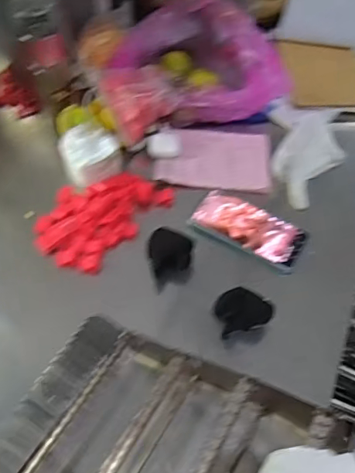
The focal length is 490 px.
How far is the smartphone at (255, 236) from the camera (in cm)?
69.8
